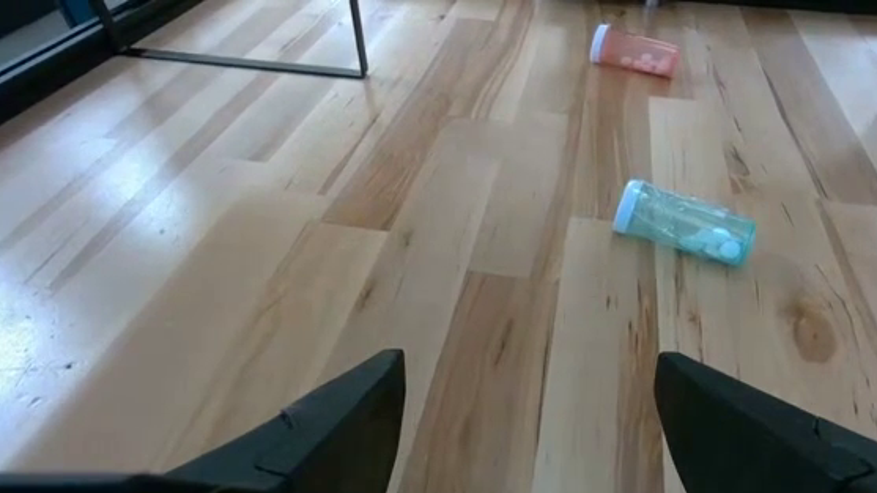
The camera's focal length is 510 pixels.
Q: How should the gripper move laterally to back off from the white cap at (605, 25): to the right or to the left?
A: left
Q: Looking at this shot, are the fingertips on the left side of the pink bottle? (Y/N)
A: Y
